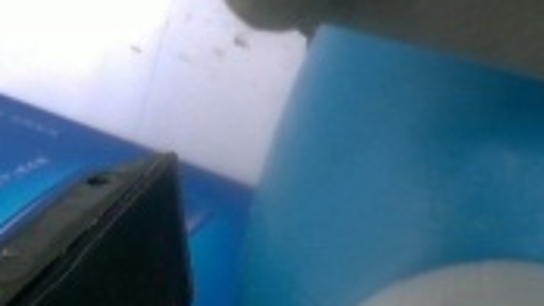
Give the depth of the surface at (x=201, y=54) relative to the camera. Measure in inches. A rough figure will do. It's 15 in away.
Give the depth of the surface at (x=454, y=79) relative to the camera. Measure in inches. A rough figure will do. It's 3 in away.
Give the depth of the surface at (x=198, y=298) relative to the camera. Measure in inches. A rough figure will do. It's 11 in away.
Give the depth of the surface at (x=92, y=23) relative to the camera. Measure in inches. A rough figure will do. It's 15 in away.
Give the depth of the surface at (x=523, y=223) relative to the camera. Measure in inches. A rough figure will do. It's 3 in away.
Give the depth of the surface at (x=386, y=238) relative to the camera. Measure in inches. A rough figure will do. It's 3 in away.
